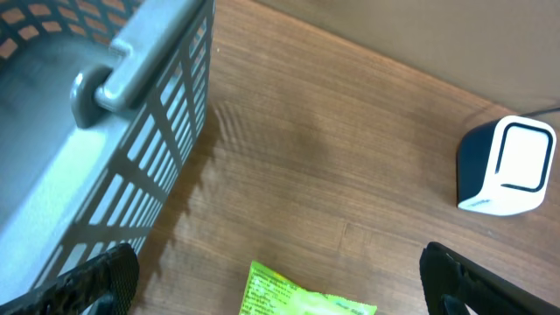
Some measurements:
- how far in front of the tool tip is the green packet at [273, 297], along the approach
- 0.142 metres
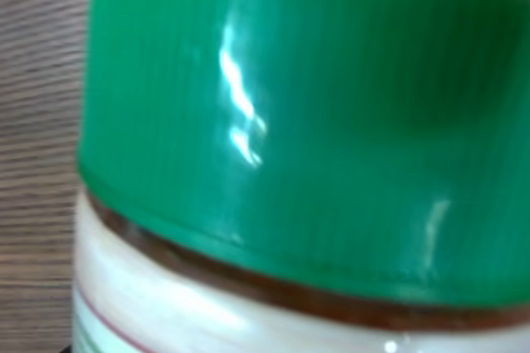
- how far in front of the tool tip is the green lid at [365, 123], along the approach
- 0.017 metres
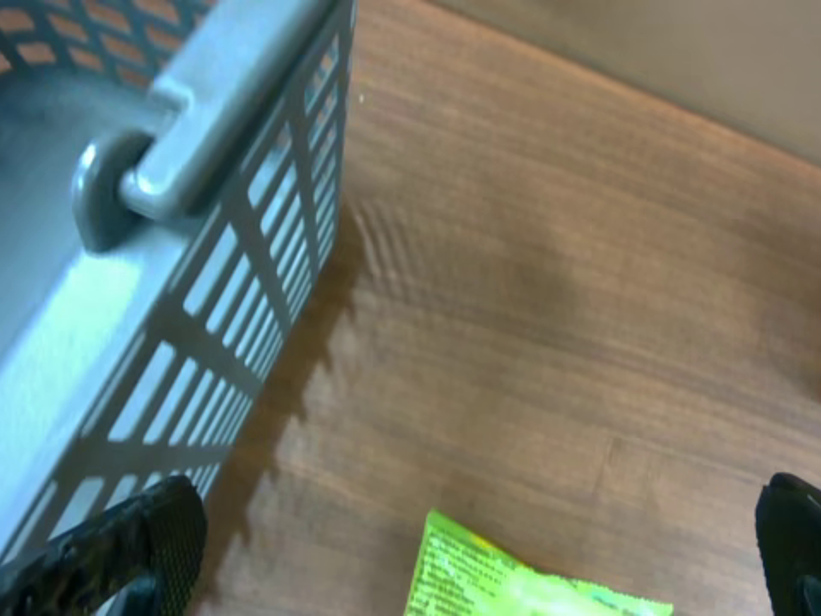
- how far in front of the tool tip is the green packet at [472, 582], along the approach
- 0.141 metres
